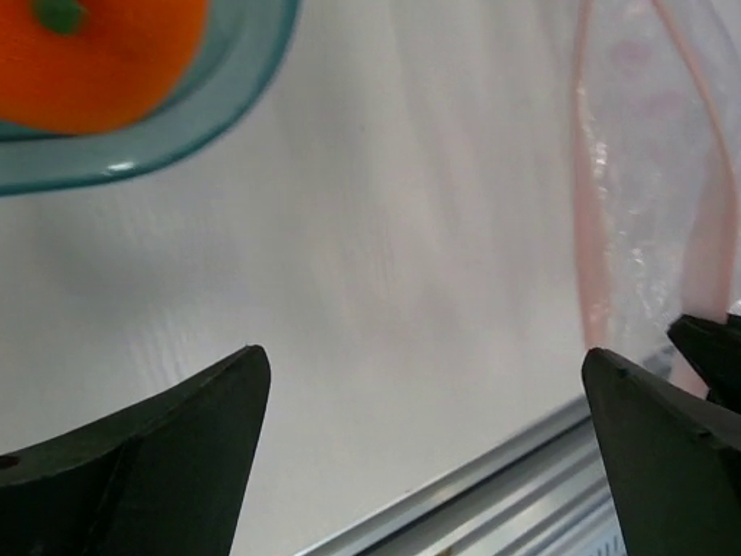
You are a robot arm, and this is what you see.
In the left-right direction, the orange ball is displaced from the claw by 7 cm to the left.
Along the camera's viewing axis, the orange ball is 12 cm out.
